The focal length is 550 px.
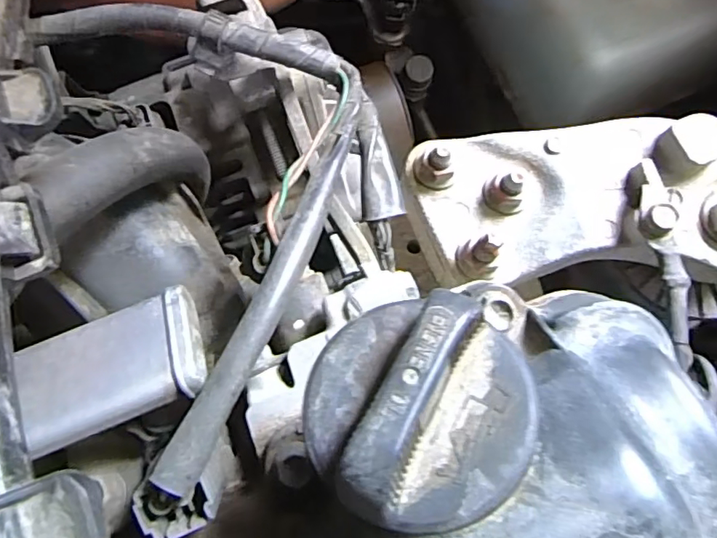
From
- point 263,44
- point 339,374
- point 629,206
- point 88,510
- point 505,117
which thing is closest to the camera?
point 88,510

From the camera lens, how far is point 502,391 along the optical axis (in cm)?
11.3

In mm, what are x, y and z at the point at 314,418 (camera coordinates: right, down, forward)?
(-9, 31, 116)

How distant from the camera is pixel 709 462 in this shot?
0.133 metres

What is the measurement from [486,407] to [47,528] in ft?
0.252

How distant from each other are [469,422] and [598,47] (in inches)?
9.79

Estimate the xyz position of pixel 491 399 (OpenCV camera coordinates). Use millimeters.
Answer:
(27, 26, 113)

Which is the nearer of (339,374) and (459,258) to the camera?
(339,374)

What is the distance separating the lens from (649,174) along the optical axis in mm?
211

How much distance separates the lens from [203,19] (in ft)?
0.579

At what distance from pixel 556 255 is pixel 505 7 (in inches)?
7.71

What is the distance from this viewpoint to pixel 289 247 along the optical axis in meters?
0.155

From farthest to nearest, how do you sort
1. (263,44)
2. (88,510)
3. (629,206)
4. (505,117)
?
(505,117)
(629,206)
(263,44)
(88,510)

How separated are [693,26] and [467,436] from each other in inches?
11.42

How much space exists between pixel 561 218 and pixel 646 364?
8.6cm

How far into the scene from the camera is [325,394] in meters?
0.118

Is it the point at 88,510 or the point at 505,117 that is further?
the point at 505,117

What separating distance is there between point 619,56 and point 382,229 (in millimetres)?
188

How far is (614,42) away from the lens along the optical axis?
11.20 inches

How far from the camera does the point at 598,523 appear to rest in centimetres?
11.9

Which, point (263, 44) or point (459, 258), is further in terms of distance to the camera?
point (459, 258)

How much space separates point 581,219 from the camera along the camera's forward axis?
0.713 feet

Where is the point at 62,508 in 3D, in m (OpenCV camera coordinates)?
(-0.040, 0.033, 0.076)
